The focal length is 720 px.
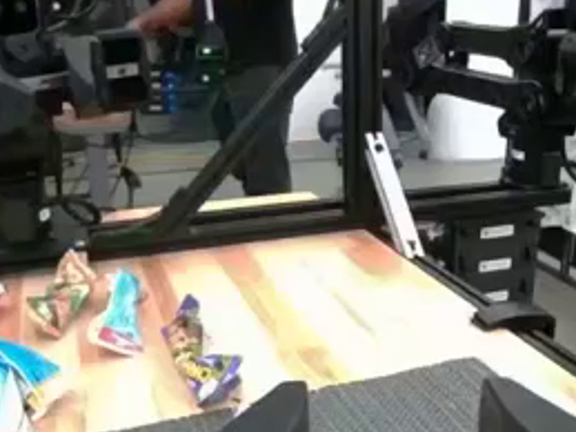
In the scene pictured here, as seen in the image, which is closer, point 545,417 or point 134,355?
point 545,417

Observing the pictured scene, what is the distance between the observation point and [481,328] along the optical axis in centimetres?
56.1

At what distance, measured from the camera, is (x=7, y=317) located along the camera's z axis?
0.61 m

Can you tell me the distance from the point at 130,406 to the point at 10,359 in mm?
85

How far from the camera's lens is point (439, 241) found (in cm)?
85.5

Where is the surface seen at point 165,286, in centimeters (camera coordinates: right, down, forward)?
(-11.2, 6.6, 67.4)

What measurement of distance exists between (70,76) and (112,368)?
0.721 feet

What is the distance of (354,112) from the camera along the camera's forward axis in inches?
31.16

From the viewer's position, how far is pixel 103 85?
56.8cm

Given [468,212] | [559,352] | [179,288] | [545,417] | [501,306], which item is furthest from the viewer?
[468,212]

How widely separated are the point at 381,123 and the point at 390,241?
13.2cm

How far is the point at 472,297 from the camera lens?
624mm

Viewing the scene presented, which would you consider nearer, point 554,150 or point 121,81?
point 121,81

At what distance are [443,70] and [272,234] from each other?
30.0 cm

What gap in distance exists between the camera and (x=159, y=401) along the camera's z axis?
46.9 cm

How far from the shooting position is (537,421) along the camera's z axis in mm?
84

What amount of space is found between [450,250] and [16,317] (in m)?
0.49

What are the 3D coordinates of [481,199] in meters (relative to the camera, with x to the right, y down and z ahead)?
(0.233, -0.019, 0.858)

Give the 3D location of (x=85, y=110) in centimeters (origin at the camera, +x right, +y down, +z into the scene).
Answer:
(-15.1, -7.8, 56.1)

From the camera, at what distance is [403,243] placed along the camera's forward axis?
74.2 cm

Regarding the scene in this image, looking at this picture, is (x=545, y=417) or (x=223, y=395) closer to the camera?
(x=545, y=417)

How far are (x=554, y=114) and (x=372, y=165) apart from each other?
24.9 cm

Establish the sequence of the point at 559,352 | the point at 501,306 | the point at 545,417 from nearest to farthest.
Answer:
the point at 545,417, the point at 559,352, the point at 501,306
